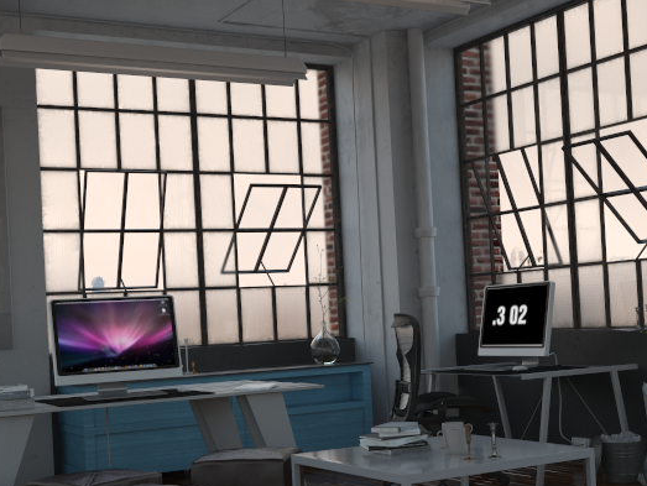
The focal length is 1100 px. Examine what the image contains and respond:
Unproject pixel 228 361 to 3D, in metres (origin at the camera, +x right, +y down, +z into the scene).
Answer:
(-0.73, 0.91, 8.39)

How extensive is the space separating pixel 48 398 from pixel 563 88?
4040mm

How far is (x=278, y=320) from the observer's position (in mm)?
8798

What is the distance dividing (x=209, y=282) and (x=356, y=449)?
11.9 feet

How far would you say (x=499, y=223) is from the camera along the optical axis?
27.5ft

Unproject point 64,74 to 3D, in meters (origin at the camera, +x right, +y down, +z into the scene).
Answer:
(-1.88, -1.22, 8.13)

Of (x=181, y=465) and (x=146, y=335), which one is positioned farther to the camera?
(x=181, y=465)

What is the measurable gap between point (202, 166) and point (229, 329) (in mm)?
1288

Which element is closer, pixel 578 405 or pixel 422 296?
pixel 578 405

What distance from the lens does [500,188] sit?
8.23 metres

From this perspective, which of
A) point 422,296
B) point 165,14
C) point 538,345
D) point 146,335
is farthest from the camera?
point 422,296

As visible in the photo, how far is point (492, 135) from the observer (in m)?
8.41

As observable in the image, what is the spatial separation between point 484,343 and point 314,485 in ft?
4.88

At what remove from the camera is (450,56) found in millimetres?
8787

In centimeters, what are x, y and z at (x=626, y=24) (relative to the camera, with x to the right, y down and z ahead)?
(198, -143, 717)

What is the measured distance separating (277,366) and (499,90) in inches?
106

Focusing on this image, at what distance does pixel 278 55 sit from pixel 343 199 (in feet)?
4.20

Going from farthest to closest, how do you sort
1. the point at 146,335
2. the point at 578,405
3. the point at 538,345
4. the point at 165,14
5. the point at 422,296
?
1. the point at 422,296
2. the point at 165,14
3. the point at 578,405
4. the point at 538,345
5. the point at 146,335

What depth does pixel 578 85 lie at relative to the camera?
7571mm

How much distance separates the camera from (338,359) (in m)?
8.86

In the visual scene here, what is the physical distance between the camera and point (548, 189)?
784 cm

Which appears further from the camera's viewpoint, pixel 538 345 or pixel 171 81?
pixel 171 81

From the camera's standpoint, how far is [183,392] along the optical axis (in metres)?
6.13
